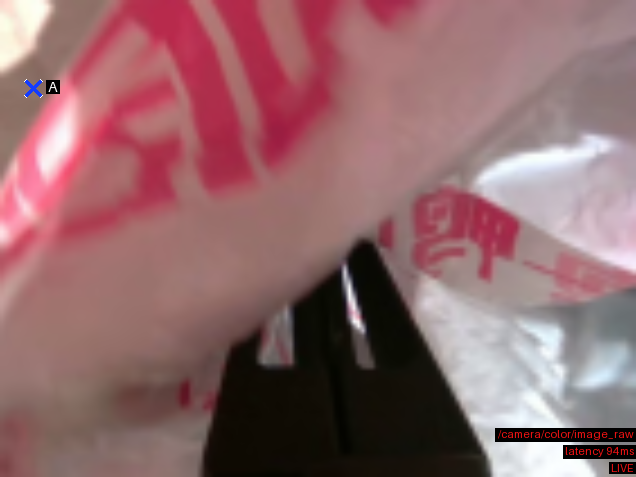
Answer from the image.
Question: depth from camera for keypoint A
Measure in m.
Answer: Approx. 0.313 m.

